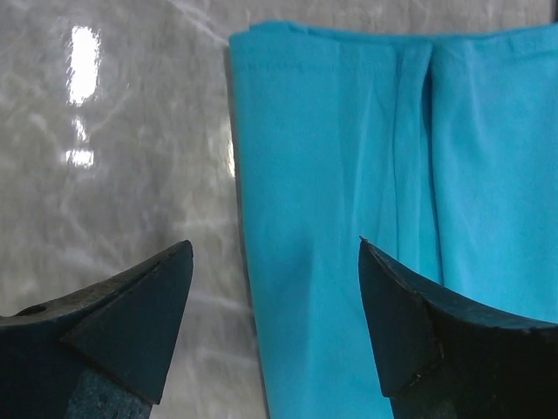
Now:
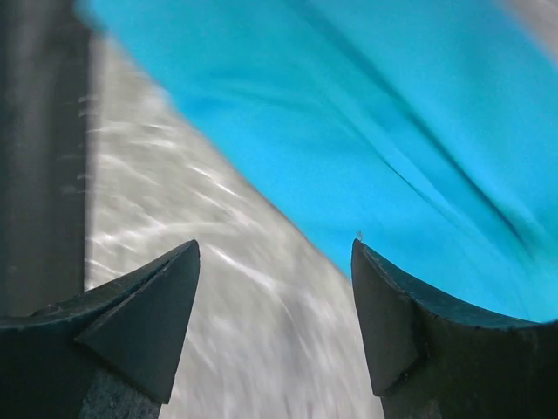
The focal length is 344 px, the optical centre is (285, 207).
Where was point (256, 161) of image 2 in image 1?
out of view
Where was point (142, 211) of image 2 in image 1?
out of view
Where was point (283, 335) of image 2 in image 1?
out of view
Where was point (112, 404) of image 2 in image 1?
on the gripper
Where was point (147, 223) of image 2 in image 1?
out of view
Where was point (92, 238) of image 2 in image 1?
out of view
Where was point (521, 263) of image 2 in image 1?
out of view
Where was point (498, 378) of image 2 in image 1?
on the gripper
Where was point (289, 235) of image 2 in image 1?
out of view
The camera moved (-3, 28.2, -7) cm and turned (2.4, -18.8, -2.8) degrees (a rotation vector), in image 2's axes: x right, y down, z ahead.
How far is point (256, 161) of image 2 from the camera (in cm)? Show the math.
In image 1: out of view, so can't triangulate
Depth ≈ 27.4 cm
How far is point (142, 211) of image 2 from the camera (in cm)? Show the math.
In image 1: out of view, so can't triangulate
Depth ≈ 28.5 cm
